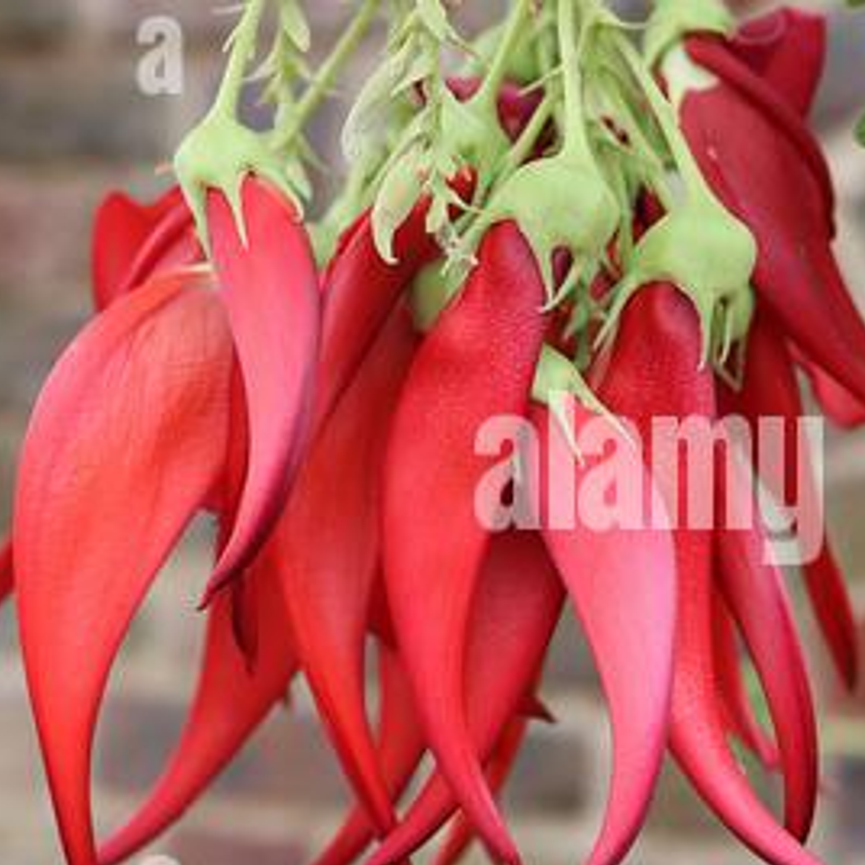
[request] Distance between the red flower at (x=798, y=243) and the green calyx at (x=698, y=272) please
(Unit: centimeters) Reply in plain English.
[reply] approx 2.6 cm
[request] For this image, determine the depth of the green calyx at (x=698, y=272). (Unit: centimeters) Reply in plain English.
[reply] The camera is 35.5 cm from the green calyx at (x=698, y=272).
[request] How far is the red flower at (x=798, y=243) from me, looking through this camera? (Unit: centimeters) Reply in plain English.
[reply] 37.8 cm or so.
